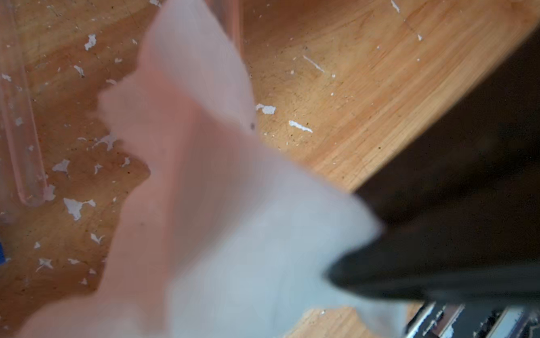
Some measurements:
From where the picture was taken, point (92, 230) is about 14.3 cm away.
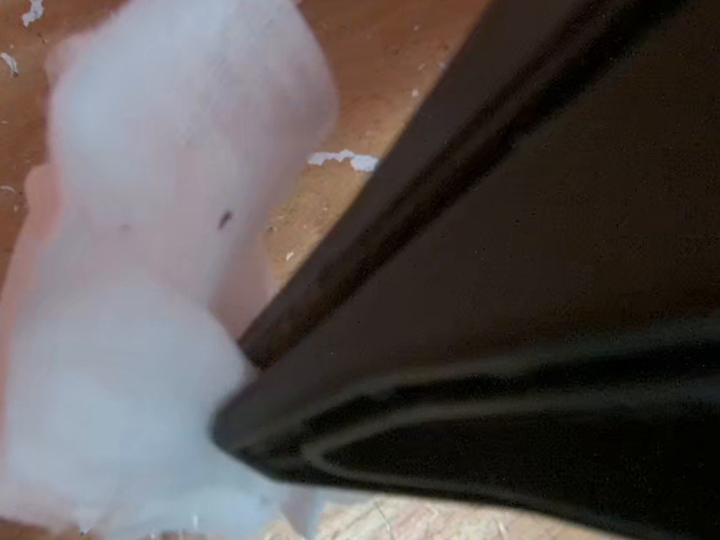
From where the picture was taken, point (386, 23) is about 24.3 cm away.
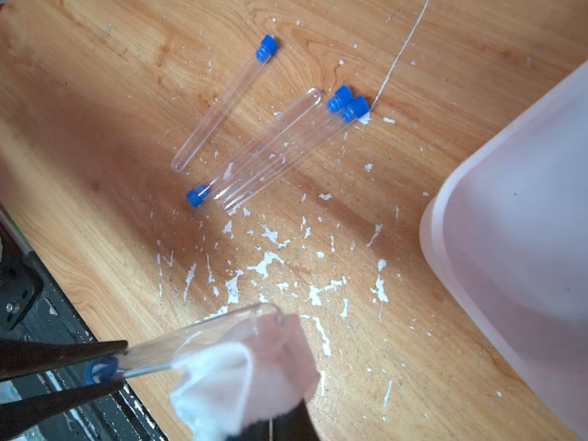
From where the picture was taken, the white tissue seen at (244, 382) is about 7.4 cm away.
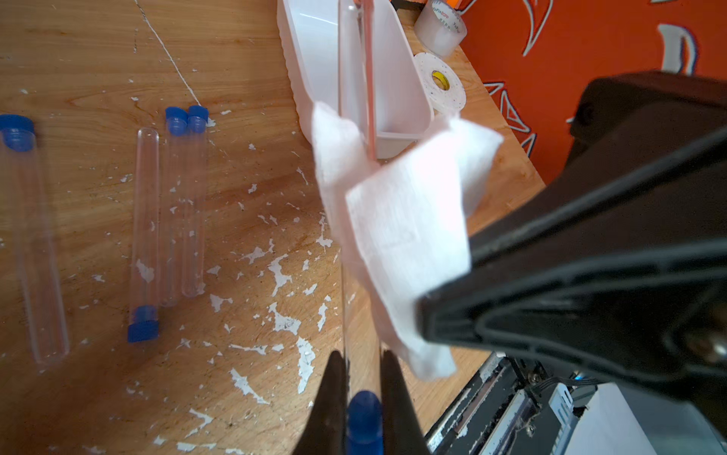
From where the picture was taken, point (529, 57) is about 55.1 cm away.
